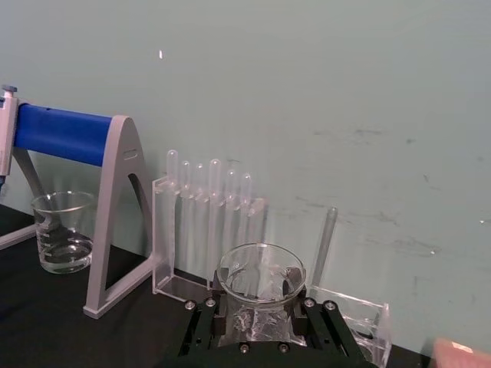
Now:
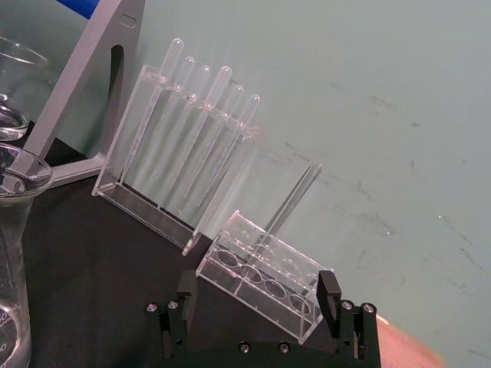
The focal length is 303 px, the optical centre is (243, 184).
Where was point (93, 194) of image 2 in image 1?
[154, 292]
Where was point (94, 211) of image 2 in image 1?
[157, 310]
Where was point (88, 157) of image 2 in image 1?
[146, 257]
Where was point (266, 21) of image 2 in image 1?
[237, 102]
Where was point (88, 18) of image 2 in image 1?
[100, 165]
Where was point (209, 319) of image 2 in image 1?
out of view
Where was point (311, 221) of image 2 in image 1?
[349, 261]
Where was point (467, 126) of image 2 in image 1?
[466, 123]
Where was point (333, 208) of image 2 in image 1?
[364, 243]
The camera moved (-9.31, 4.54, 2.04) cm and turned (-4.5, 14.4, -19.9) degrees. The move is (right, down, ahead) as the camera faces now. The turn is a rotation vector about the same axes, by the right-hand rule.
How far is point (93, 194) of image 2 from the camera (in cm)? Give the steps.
Same point in image 1: (154, 292)
Lens distortion: small
Corrected for the turn = (154, 292) rotated by (4.5, -14.4, 19.9) degrees = (35, 224)
Disparity in x = 35 − 93 = -58 px
Pixels from centre = 35 − 243 = -208 px
Depth = (focal length × move right − pixels from centre × move ahead) / disparity = (303 × (-9.31) − (-208) × 2.04) / (-58) = (-2820.93 − (-424.32)) / (-58) = -2396.61 / (-58) = 41.3 cm
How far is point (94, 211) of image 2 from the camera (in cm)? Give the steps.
Same point in image 1: (157, 310)
Lens distortion: small
Corrected for the turn = (157, 310) rotated by (4.5, -14.4, 19.9) degrees = (32, 244)
Disparity in x = 32 − 94 = -62 px
Pixels from centre = 32 − 243 = -211 px
Depth = (focal length × move right − pixels from centre × move ahead) / disparity = (303 × (-9.31) − (-211) × 2.04) / (-62) = (-2820.93 − (-430.44)) / (-62) = -2390.49 / (-62) = 38.6 cm
